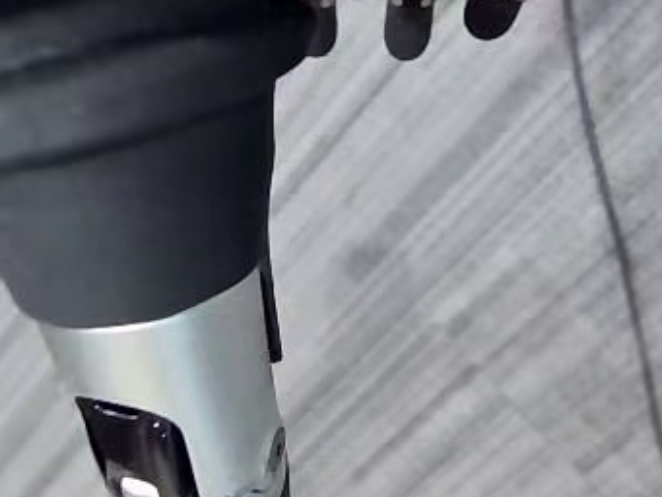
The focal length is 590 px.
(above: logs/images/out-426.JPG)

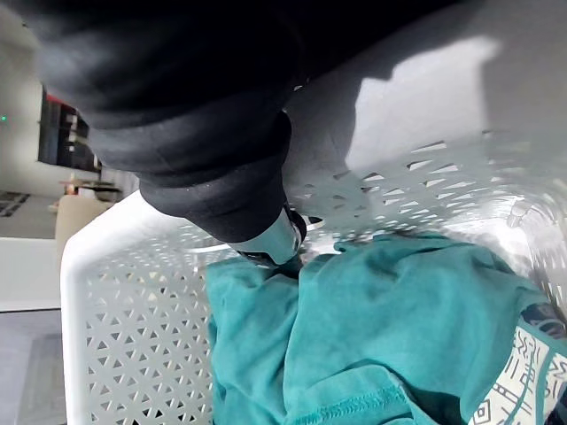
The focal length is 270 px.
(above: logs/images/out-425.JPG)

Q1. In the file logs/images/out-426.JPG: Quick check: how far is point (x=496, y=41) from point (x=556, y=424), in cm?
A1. 35.7 cm

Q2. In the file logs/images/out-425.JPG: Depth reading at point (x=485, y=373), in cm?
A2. 11.6 cm

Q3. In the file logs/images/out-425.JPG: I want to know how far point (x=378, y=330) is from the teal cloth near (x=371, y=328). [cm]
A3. 0.4 cm

